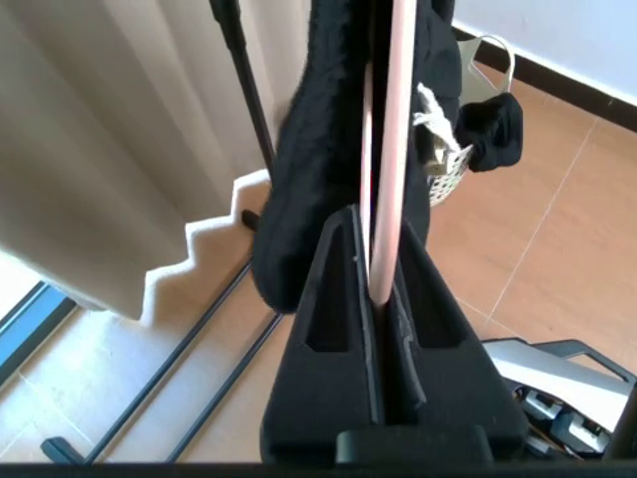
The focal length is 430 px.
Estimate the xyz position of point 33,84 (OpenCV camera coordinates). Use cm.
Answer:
(-42.6, -23.2, 66.6)

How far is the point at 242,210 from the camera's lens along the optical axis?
1.328 meters

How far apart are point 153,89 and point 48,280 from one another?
0.420m

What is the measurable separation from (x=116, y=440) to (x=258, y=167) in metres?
0.831

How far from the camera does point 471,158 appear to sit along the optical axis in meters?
1.059

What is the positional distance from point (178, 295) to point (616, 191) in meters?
1.343

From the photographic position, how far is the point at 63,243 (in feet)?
2.851

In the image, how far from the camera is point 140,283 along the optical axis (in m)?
1.169

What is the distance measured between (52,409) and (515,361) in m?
1.136

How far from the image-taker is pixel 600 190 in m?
1.296

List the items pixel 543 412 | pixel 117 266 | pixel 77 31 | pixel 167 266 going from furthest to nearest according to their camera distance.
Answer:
pixel 167 266 > pixel 117 266 > pixel 543 412 > pixel 77 31

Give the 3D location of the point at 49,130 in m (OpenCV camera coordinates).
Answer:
(-0.422, -0.171, 0.698)

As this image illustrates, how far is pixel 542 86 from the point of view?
4.876ft

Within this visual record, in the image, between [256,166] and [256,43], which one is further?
[256,166]

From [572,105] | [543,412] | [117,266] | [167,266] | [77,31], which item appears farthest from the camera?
[572,105]

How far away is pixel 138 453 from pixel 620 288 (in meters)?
1.336

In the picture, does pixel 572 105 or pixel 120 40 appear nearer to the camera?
pixel 120 40

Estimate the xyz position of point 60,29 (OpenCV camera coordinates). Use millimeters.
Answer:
(-392, -319, 674)

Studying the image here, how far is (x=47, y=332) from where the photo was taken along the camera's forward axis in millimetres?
1203

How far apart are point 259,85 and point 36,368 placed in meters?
0.956

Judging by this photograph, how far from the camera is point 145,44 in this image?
784mm

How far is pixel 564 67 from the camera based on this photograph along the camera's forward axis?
140.4 centimetres

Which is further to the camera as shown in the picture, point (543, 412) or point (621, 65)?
point (621, 65)
